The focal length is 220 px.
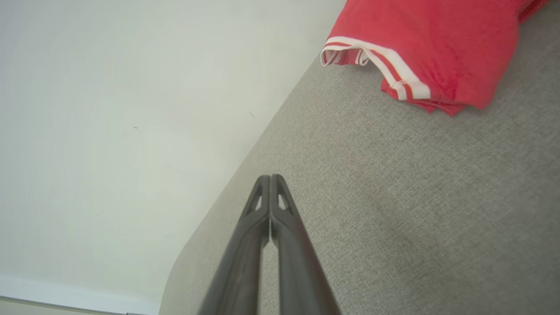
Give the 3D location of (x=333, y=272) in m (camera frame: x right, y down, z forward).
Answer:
(0.045, 0.099, 0.183)

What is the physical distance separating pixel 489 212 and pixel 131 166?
0.723 metres

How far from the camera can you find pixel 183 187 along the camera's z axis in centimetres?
66.5

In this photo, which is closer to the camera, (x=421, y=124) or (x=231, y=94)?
(x=421, y=124)

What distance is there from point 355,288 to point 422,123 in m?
0.139

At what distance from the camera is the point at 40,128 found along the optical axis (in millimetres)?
522

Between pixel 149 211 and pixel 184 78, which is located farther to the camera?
pixel 149 211

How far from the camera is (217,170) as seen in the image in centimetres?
65.1

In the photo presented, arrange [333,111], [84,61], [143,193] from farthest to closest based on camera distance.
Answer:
[143,193]
[84,61]
[333,111]

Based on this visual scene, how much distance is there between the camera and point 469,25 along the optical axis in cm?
14.2

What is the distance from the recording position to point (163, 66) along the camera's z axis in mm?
509

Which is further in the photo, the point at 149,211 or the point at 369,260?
the point at 149,211

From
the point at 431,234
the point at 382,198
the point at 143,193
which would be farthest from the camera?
the point at 143,193

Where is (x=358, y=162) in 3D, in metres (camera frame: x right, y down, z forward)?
(0.076, 0.005, 0.217)

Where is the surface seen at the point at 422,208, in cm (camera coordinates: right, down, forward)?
(9.8, 3.5, 15.0)

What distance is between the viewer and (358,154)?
0.730 ft

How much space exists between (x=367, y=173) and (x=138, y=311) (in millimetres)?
1254

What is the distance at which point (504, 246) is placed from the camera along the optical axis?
10.9 cm

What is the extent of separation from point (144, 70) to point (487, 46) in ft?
1.905

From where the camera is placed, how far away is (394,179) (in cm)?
17.7

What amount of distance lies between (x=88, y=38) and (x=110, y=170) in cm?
32.8

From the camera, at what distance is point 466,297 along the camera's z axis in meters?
0.112

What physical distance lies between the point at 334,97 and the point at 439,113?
0.519 ft
